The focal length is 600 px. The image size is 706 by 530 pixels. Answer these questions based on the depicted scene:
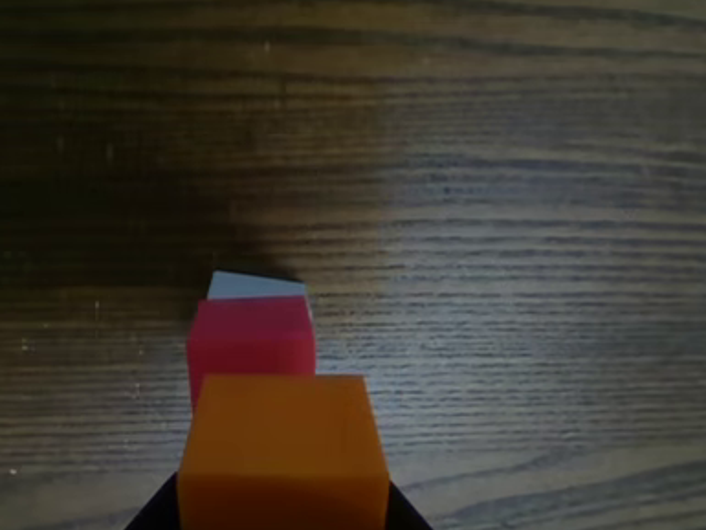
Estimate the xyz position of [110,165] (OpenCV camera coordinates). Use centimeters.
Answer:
(-6.4, -2.6, 15.1)

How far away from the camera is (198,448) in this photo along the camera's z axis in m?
0.078

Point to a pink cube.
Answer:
(248,347)

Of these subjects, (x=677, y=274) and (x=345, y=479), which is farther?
(x=677, y=274)

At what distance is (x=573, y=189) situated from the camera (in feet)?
0.572

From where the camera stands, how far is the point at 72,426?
6.51 inches

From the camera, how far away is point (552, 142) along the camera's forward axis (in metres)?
0.170

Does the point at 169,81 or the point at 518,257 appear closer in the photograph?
the point at 169,81

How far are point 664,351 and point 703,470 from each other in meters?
0.046

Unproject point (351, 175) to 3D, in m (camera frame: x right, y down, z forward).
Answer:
(-0.001, -0.024, 0.163)

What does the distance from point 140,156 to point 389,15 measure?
0.242 ft

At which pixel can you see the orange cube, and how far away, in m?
[285, 481], 0.074 m

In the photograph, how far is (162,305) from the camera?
0.162 m

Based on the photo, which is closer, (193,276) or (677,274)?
(193,276)

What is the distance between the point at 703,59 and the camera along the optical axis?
0.565 feet

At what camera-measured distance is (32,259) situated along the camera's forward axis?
0.153 meters

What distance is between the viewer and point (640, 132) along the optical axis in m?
0.174

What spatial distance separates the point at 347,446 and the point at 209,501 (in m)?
0.020
